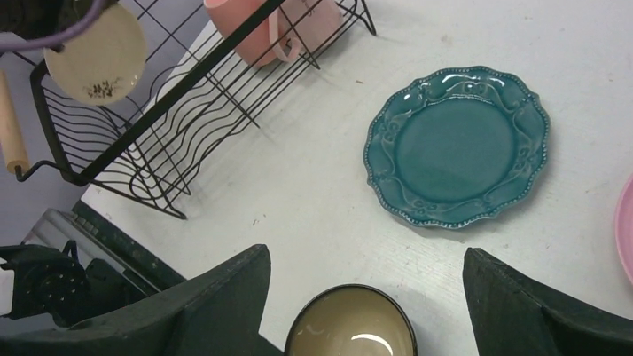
Prompt: Which way do you shift the gripper sideways to narrow the gap between it and the bowl at [351, 348]?
A. right
B. left
Response: B. left

Prompt: Getting the teal plate at [455, 157] to the bowl at [351, 348] means moving it which way on screen, right or left?
A. right
B. left
Response: B. left

Prompt: is the teal plate at [455, 157] down or up from the bowl at [351, 348] in the photo? pick one
A. down
B. up
Response: B. up

